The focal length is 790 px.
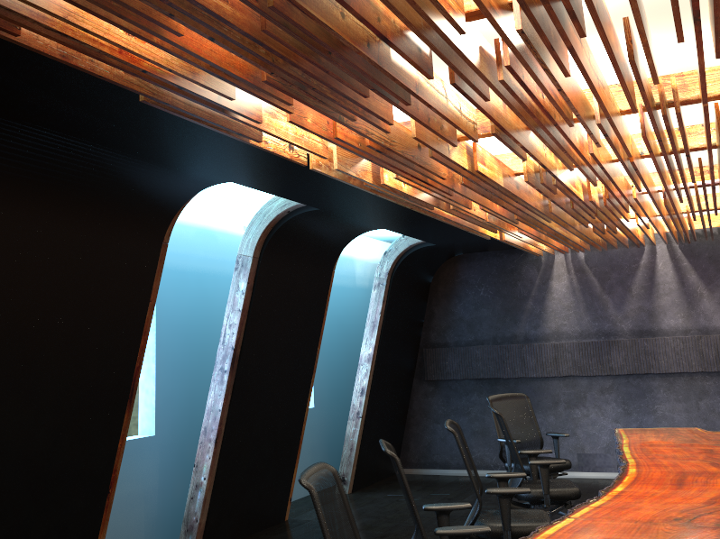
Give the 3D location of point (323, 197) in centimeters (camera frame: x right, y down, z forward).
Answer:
(-31, -61, 673)

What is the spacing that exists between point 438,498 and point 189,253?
4196 millimetres

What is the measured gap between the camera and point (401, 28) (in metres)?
3.16

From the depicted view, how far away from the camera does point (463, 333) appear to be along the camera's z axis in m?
11.6

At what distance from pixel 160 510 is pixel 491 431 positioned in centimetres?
517

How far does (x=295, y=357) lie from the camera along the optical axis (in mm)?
8455

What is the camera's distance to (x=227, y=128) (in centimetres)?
408

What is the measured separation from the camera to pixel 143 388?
7.88m

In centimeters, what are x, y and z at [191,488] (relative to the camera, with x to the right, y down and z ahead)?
(-154, 197, 748)

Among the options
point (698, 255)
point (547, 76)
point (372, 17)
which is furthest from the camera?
point (698, 255)

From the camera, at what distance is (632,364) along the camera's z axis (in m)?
10.7

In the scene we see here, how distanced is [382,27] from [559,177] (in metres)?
3.26

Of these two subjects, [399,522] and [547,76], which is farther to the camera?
[399,522]

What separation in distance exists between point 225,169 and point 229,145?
0.62 meters

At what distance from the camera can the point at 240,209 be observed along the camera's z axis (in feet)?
31.1

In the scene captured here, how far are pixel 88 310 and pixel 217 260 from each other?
3.43m

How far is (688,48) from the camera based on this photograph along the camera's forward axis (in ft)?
16.7

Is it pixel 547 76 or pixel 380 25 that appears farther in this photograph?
pixel 547 76

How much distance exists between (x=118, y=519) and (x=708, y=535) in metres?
5.09

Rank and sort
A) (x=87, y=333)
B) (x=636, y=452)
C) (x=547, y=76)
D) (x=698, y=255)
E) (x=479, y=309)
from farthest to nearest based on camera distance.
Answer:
(x=479, y=309), (x=698, y=255), (x=636, y=452), (x=87, y=333), (x=547, y=76)

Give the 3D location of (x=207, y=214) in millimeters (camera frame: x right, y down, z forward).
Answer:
(-1711, -623, 8846)

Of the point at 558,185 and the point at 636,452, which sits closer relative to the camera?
the point at 558,185

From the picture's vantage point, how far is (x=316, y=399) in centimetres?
1087
